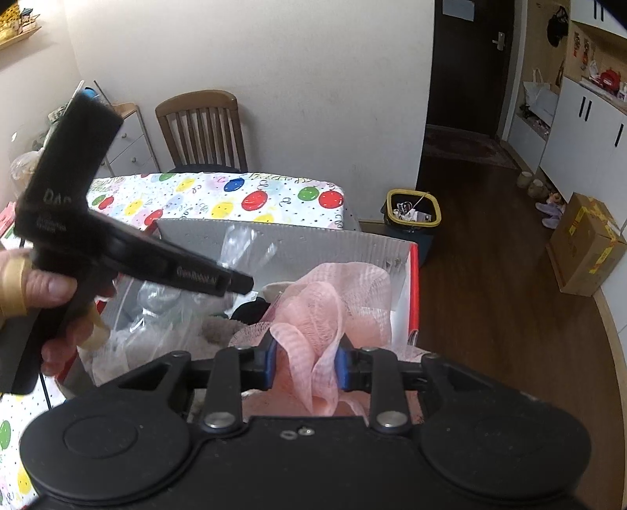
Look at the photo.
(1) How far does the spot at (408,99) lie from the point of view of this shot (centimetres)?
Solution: 90.0
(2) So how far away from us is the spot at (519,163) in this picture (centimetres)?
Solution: 181.5
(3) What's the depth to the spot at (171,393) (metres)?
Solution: 0.067
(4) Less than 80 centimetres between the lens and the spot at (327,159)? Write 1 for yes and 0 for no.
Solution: 0
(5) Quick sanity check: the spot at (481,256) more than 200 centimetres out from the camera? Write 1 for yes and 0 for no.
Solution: 0
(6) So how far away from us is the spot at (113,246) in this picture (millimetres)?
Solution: 109
